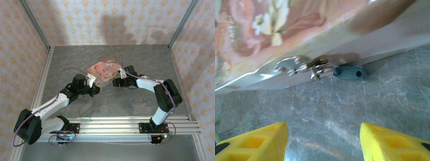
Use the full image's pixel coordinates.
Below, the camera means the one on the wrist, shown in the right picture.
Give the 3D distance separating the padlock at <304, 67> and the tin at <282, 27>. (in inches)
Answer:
0.9
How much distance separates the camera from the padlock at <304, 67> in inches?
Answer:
3.0
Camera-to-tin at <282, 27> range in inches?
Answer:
2.6
